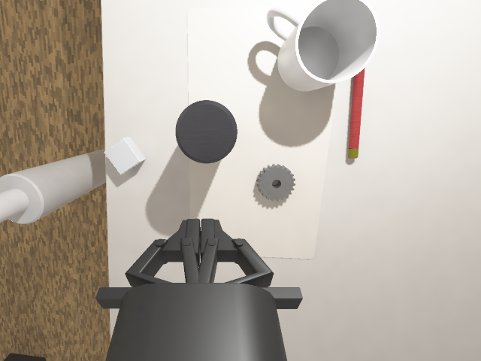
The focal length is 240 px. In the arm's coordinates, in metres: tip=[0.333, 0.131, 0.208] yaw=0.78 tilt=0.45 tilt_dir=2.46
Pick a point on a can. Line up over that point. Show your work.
Can: pixel (206, 131)
Where the gripper would land: (214, 161)
Gap right in the image ≈ -0.004 m
Gap up in the image ≈ 0.053 m
Image right, in the arm's axes = (cos(yaw), sin(yaw)) = (cos(0.78), sin(0.78)) = (0.711, 0.703)
Image up, in the arm's axes = (-sin(yaw), cos(yaw)) = (-0.703, 0.711)
Move = gap right × image right + gap up × image up = -0.004 × (0.711, 0.703) + 0.053 × (-0.703, 0.711) = (-0.040, 0.035) m
Goal = tip + move = (0.333, 0.131) + (-0.040, 0.035) = (0.293, 0.166) m
Length of the move = √((-0.040)² + 0.035²) = 0.053 m
Lined up already (within 0.02 m)? 0.053 ≥ 0.02, so no
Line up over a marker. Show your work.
Marker: pixel (355, 114)
Where the gripper would land: (214, 161)
Gap right in the image ≈ 0.200 m
Gap up in the image ≈ 0.068 m
Image right, in the arm's axes = (cos(yaw), sin(yaw)) = (cos(0.78), sin(0.78)) = (0.711, 0.703)
Image up, in the arm's axes = (-sin(yaw), cos(yaw)) = (-0.703, 0.711)
Move = gap right × image right + gap up × image up = 0.200 × (0.711, 0.703) + 0.068 × (-0.703, 0.711) = (0.094, 0.189) m
Goal = tip + move = (0.333, 0.131) + (0.094, 0.189) = (0.427, 0.320) m
Length of the move = √(0.094² + 0.189²) = 0.211 m
Lined up already (within 0.02 m)? 0.211 ≥ 0.02, so no
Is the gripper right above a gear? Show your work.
Gear: pixel (280, 186)
Where the gripper would land: (214, 161)
Gap right in the image ≈ 0.102 m
Gap up in the image ≈ -0.036 m
Image right, in the arm's axes = (cos(yaw), sin(yaw)) = (cos(0.78), sin(0.78)) = (0.711, 0.703)
Image up, in the arm's axes = (-sin(yaw), cos(yaw)) = (-0.703, 0.711)
Move = gap right × image right + gap up × image up = 0.102 × (0.711, 0.703) + (-0.036) × (-0.703, 0.711) = (0.098, 0.046) m
Goal = tip + move = (0.333, 0.131) + (0.098, 0.046) = (0.431, 0.177) m
Length of the move = √(0.098² + 0.046²) = 0.108 m
Lined up (within 0.02 m)? 0.108 ≥ 0.02, so no
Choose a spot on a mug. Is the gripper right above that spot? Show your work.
Mug: pixel (325, 42)
Where the gripper would land: (214, 161)
Gap right in the image ≈ 0.152 m
Gap up in the image ≈ 0.163 m
Image right, in the arm's axes = (cos(yaw), sin(yaw)) = (cos(0.78), sin(0.78)) = (0.711, 0.703)
Image up, in the arm's axes = (-sin(yaw), cos(yaw)) = (-0.703, 0.711)
Move = gap right × image right + gap up × image up = 0.152 × (0.711, 0.703) + 0.163 × (-0.703, 0.711) = (-0.007, 0.223) m
Goal = tip + move = (0.333, 0.131) + (-0.007, 0.223) = (0.326, 0.354) m
Length of the move = √((-0.007)² + 0.223²) = 0.223 m
Lined up (within 0.02 m)? 0.223 ≥ 0.02, so no
